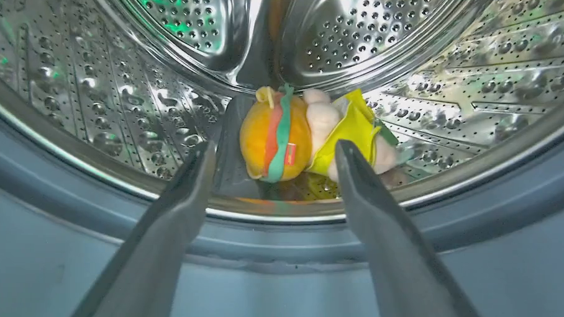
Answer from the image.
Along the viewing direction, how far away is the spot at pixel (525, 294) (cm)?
11.6 cm, roughly.
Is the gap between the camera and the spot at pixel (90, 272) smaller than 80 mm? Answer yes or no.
No
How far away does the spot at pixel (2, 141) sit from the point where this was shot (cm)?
The spot at pixel (2, 141) sits about 15.1 cm away.
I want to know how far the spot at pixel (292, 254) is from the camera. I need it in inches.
Somewhere near 7.2 in.
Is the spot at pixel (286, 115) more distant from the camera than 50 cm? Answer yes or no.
No
